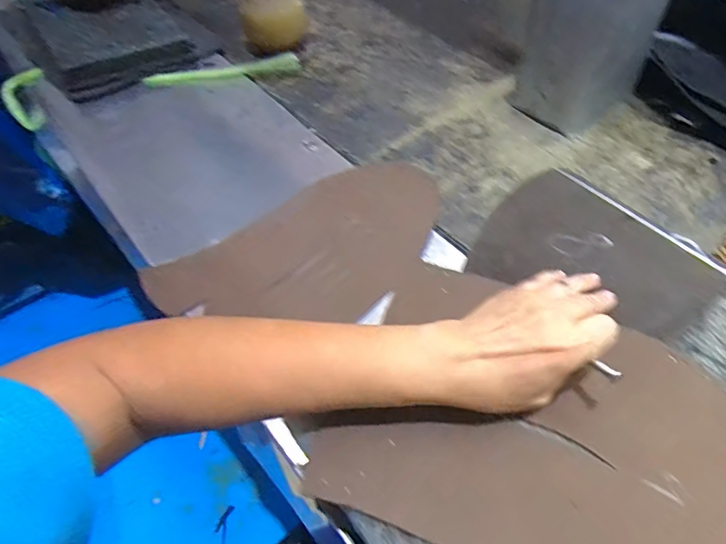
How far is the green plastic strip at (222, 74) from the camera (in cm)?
70.6
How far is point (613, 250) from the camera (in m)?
0.376
